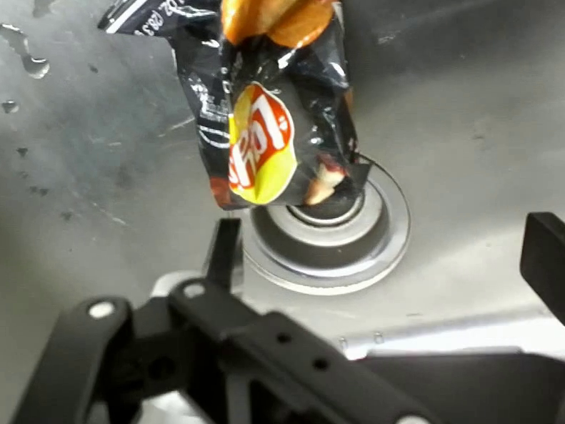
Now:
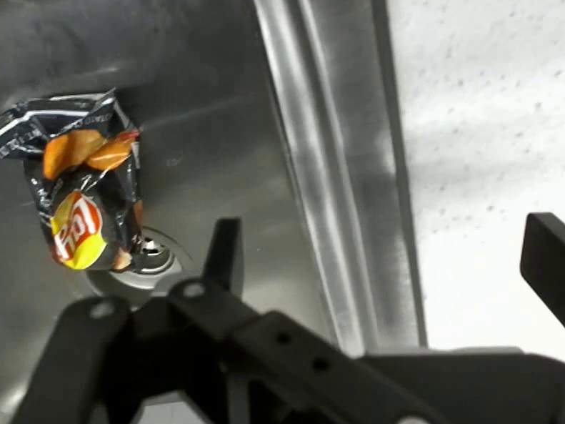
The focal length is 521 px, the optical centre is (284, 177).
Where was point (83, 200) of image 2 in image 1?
[264, 98]
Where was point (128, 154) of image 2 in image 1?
[330, 20]
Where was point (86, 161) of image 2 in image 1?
[269, 34]
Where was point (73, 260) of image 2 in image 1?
[254, 189]
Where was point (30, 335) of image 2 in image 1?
hidden
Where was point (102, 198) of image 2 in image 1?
[295, 88]
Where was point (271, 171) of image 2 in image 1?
[545, 34]
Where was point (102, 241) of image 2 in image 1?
[294, 158]
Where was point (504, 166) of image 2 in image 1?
out of view
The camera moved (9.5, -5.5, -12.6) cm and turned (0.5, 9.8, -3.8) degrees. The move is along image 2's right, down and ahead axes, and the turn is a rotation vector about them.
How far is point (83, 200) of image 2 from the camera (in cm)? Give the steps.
Match in image 1: (264, 98)
Lens distortion: small
Corrected for the turn = (264, 98) rotated by (-0.5, -9.8, 3.8) degrees = (179, 97)
Parallax in y = 97 - 200 = -103 px
Pixels from centre = 97 - 177 = -80 px
Depth = (focal length * move down - pixels from centre * move ahead) / parallax = (521 * (-5.5) - (-80) * (-12.6)) / (-103) = (-2865.5 - 1008) / (-103) = -3873.5 / (-103) = 37.6 cm
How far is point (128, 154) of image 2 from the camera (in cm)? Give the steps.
Match in image 1: (330, 20)
Lens distortion: small
Corrected for the turn = (330, 20) rotated by (-0.5, -9.8, 3.8) degrees = (251, 26)
Parallax in y = 26 - 154 = -128 px
Pixels from centre = 26 - 177 = -151 px
Depth = (focal length * move down - pixels from centre * move ahead) / parallax = (521 * (-5.5) - (-151) * (-12.6)) / (-128) = (-2865.5 - 1902.6) / (-128) = -4768.1 / (-128) = 37.3 cm
